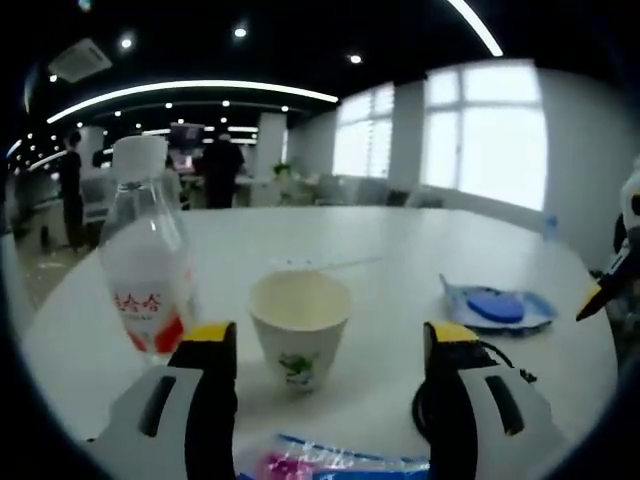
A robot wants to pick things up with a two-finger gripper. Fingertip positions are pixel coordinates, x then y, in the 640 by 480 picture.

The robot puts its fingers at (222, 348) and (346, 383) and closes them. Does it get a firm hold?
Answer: No

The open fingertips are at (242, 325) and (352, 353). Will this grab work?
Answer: Yes

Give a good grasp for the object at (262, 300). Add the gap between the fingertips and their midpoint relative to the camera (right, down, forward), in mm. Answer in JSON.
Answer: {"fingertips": [[238, 324], [360, 328]], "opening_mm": 90, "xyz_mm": [-20, 68, 140]}

